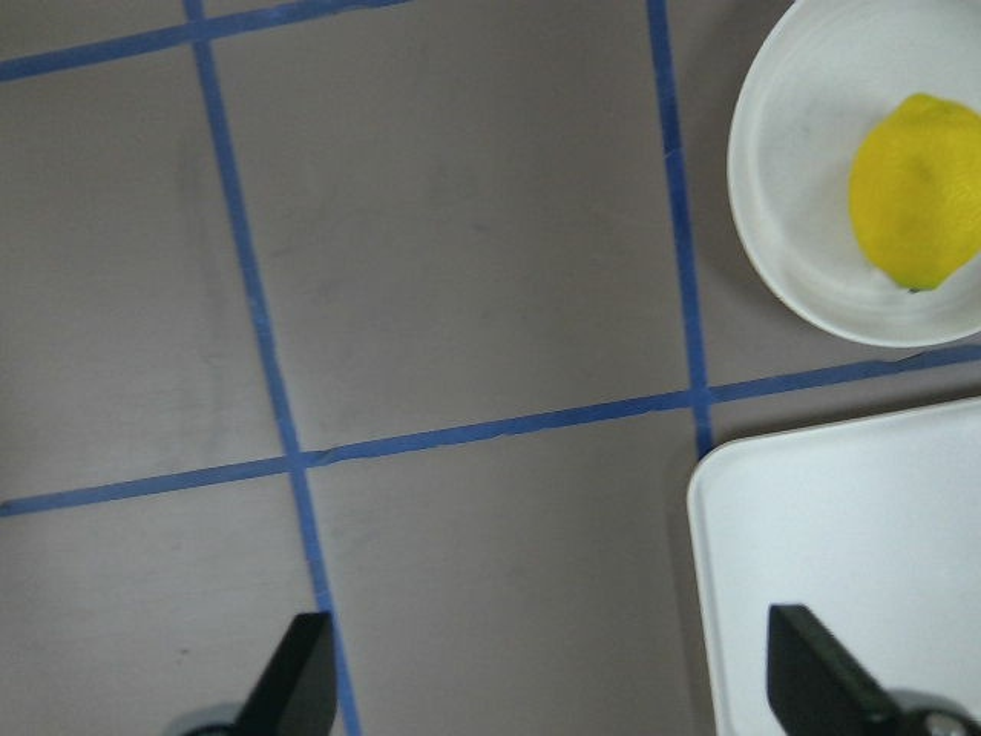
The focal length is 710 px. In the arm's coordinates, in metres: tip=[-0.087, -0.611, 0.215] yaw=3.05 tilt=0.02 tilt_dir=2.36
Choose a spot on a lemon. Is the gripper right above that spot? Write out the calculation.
Lemon: pixel (920, 192)
Spot straight below the gripper: (511, 428)
Offset right in the image: about 0.191 m
Offset up in the image: about 0.115 m
Image right, in the arm's axes = (cos(yaw), sin(yaw)) = (cos(3.05), sin(3.05)) = (-0.996, 0.091)
Image up, in the arm's axes = (-sin(yaw), cos(yaw)) = (-0.091, -0.996)
Move = offset right * image right + offset up * image up = 0.191 * (-0.996, 0.091) + 0.115 * (-0.091, -0.996) = (-0.201, -0.097) m
Target = tip + move = (-0.087, -0.611) + (-0.201, -0.097) = (-0.288, -0.708) m
Distance to move = sqrt((-0.201)^2 + (-0.097)^2) = 0.223 m
Lined up (within 0.02 m)? 0.223 >= 0.02, so no
